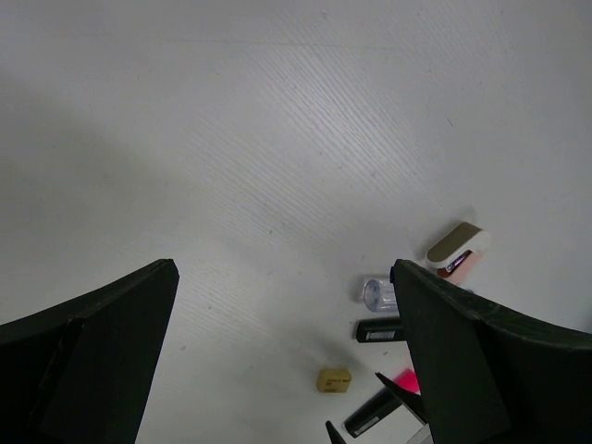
how far away is the surface at [292, 116] from the camera in this shot
11 inches
Tell me the distance from the viewpoint to the surface at [559, 257].
18 inches
How far is the surface at [491, 248] to the surface at [218, 347]?
12 inches
